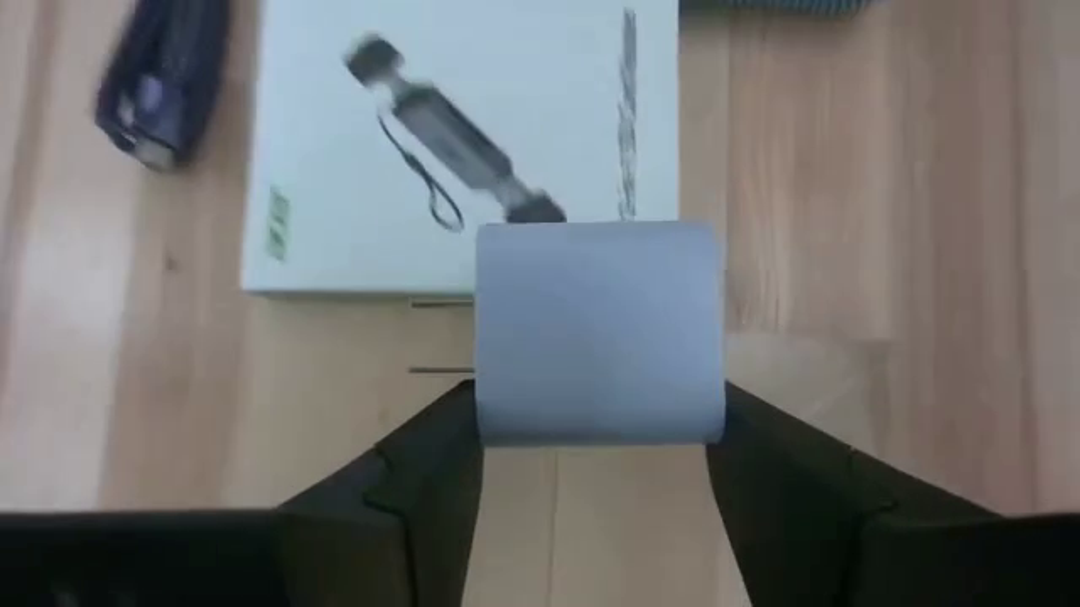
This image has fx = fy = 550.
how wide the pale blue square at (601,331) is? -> About 4.2 cm, judging by the image.
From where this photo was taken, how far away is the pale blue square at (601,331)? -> Roughly 9.3 cm.
